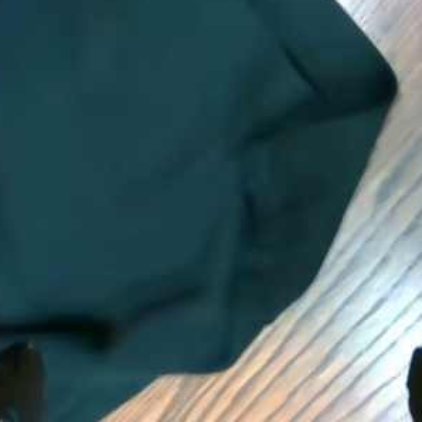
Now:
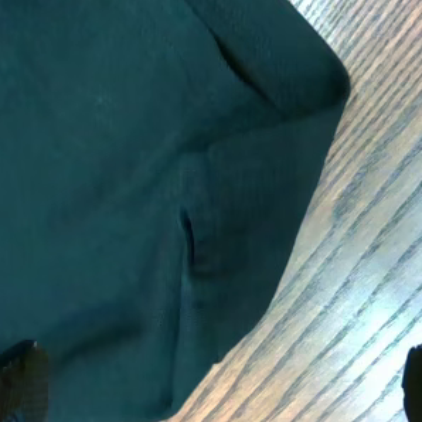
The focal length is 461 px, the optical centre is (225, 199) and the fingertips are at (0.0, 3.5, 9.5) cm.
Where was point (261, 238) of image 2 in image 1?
[312, 218]
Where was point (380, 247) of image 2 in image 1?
[416, 228]
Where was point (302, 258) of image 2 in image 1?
[346, 236]
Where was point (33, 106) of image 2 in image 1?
[121, 97]
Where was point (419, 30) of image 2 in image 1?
out of view
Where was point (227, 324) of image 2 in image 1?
[278, 291]
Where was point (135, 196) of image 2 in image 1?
[204, 177]
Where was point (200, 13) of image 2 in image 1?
[268, 19]
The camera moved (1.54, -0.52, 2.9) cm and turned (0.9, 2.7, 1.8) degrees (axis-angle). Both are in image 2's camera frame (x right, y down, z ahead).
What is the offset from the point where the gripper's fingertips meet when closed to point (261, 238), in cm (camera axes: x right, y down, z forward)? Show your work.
In image 1: (312, 218)
Lens distortion: small
Corrected for the turn = (312, 218) rotated by (-0.9, -2.7, -1.8) degrees = (290, 223)
Parallax in x = 290 - 261 = 29 px
Pixels from centre = 290 - 225 = 65 px
Depth = (focal length · move right - pixels from centre · move ahead) / parallax = (461 · 1.54 - 65 · 2.9) / 29 = (709.94 - 188.5) / 29 = 521.44 / 29 = 18.0 cm
Right of the camera = (x - centre x) · depth / focal length = (261 - 225) · 18.0 / 461 = 1.4 cm
Down from the camera = (y - centre y) · depth / focal length = (238 - 199) · 18.0 / 461 = 1.5 cm
Offset = (right, down, depth) - fingertips = (1.4, 1.5, 18.0) - (0.0, 3.5, 9.5) = (1.4, -2.0, 8.5) cm
If I closed now, would that point be between the fingertips? no
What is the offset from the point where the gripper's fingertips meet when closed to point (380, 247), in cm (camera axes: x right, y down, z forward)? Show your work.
In image 1: (416, 228)
Lens distortion: small
Corrected for the turn = (416, 228) rotated by (-0.9, -2.7, -1.8) degrees = (392, 229)
Parallax in y = 229 - 247 = -18 px
Pixels from centre = 229 - 199 = 30 px
Depth = (focal length · move down - pixels from centre · move ahead) / parallax = (461 · (-0.52) - 30 · 2.9) / (-18) = (-239.72 - 87) / (-18) = -326.72 / (-18) = 18.2 cm
Right of the camera = (x - centre x) · depth / focal length = (380 - 225) · 18.2 / 461 = 6.1 cm
Down from the camera = (y - centre y) · depth / focal length = (247 - 199) · 18.2 / 461 = 1.9 cm
Offset = (right, down, depth) - fingertips = (6.1, 1.9, 18.2) - (0.0, 3.5, 9.5) = (6.1, -1.6, 8.7) cm
If I closed now, would that point be between the fingertips? no
